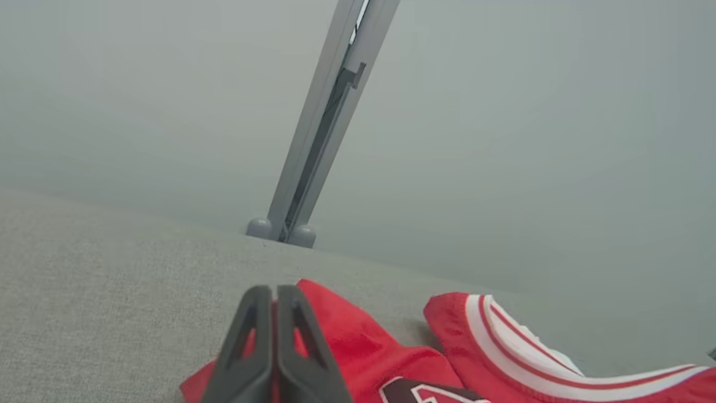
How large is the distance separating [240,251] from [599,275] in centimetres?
75.4

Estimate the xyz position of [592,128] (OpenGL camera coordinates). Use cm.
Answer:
(34.6, 10.5, -75.5)

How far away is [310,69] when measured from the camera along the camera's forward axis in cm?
62.4

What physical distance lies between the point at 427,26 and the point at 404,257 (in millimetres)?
362

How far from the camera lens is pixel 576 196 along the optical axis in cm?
80.7

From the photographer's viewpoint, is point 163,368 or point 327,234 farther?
point 327,234

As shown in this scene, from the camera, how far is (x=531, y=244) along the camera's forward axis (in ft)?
2.762

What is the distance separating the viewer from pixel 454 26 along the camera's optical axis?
0.647 m

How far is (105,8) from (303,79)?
0.254 m

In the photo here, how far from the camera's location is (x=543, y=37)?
676 mm

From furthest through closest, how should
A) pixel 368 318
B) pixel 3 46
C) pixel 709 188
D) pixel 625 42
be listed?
pixel 709 188
pixel 625 42
pixel 3 46
pixel 368 318

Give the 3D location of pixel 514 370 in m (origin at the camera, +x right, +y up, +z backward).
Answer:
(0.109, -0.118, -0.324)

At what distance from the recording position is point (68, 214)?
34.0 centimetres

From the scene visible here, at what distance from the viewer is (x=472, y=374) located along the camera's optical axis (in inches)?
12.87

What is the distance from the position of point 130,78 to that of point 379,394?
50.8 centimetres

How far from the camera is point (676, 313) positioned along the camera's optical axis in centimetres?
98.7

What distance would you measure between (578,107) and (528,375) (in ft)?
1.715

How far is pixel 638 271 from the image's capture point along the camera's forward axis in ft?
2.996

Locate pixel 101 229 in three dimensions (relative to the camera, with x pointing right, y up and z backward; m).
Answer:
(-0.203, -0.020, -0.338)

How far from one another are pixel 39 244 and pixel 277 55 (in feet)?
1.310

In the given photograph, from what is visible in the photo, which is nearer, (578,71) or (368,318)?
(368,318)

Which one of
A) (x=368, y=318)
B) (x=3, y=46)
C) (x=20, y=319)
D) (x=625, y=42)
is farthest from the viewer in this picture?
(x=625, y=42)

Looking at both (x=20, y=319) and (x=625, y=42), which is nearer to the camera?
(x=20, y=319)
